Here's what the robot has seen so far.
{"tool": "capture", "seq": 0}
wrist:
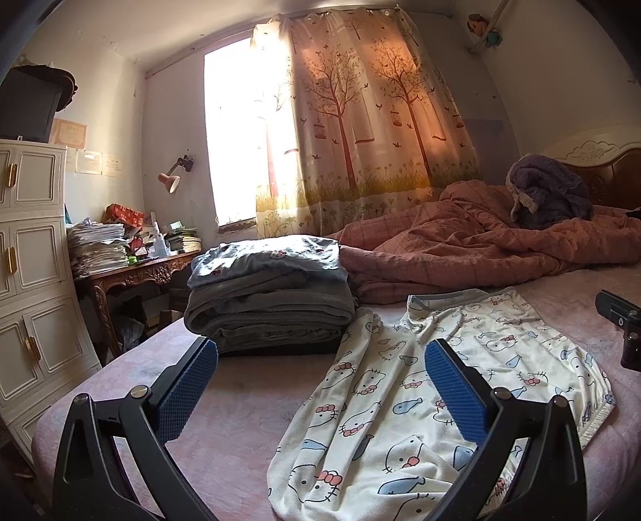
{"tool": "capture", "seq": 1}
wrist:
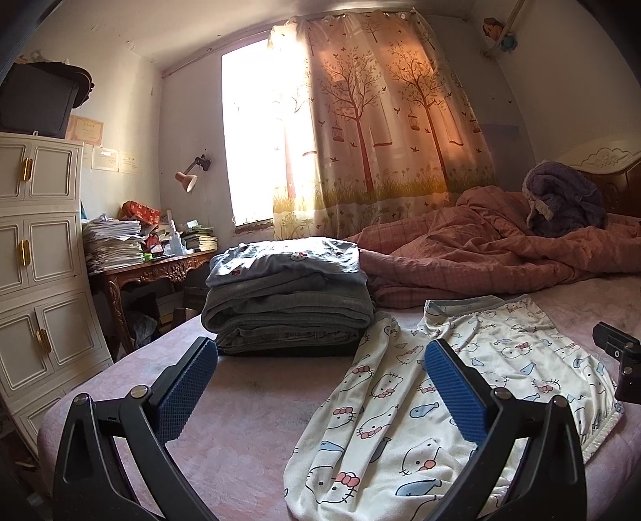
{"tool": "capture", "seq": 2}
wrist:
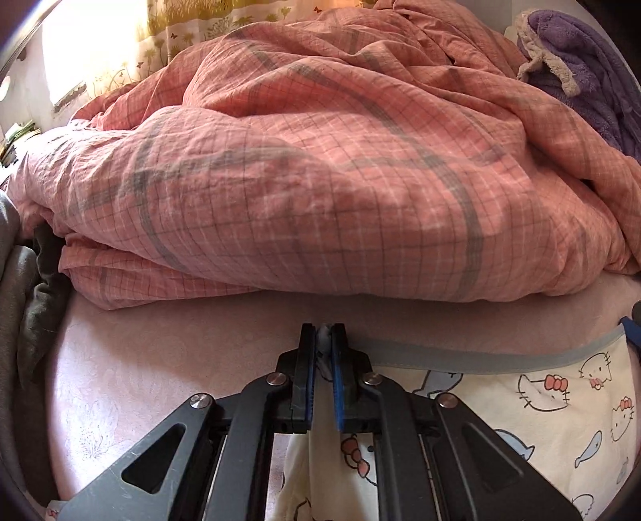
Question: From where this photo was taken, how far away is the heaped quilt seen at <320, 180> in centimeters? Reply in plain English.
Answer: 6.6cm.

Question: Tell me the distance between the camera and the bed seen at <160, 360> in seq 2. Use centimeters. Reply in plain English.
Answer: Roughly 11.1cm.

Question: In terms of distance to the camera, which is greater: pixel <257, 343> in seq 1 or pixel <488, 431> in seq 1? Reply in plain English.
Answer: pixel <257, 343> in seq 1

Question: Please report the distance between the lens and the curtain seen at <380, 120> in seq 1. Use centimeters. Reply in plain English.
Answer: I'd estimate 127.2cm.

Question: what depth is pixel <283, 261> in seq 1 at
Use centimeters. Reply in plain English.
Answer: Roughly 42.6cm from the viewpoint.

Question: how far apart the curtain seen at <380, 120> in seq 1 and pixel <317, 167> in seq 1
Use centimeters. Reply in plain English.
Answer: It's about 50.2cm.

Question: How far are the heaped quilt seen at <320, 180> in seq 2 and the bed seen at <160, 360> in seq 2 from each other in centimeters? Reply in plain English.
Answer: It comes to 12.7cm.

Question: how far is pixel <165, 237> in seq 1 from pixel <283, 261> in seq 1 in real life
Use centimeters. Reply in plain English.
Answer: My estimate is 116.9cm.

